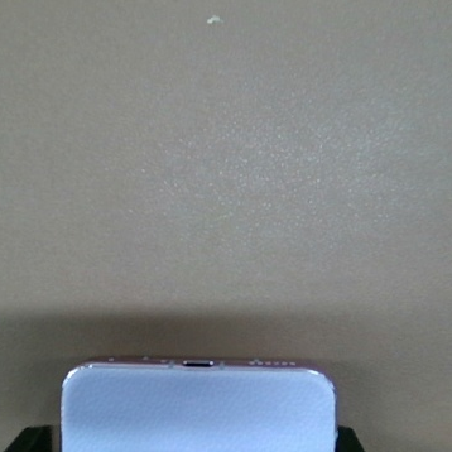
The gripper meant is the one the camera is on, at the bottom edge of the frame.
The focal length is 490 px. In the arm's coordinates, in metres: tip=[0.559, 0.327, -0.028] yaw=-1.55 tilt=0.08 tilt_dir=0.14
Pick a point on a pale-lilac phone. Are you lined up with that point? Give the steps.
Pale-lilac phone: pixel (198, 421)
Spot straight below the gripper: (189, 440)
Offset right in the picture ≈ 0.006 m
Offset up in the picture ≈ 0.020 m
Picture right, in the arm's axes = (cos(yaw), sin(yaw)) = (cos(-1.55), sin(-1.55)) = (0.021, -1.000)
Picture up, in the arm's axes = (-sin(yaw), cos(yaw)) = (1.000, 0.021)
Move = offset right × picture right + offset up × picture up = 0.006 × (0.021, -1.000) + 0.020 × (1.000, 0.021) = (0.020, -0.006) m
New position = tip + move = (0.559, 0.327) + (0.020, -0.006) = (0.579, 0.321) m
Distance to move = √(0.020² + (-0.006)²) = 0.021 m
Lined up (within 0.02 m)? 0.021 ≥ 0.02, so no
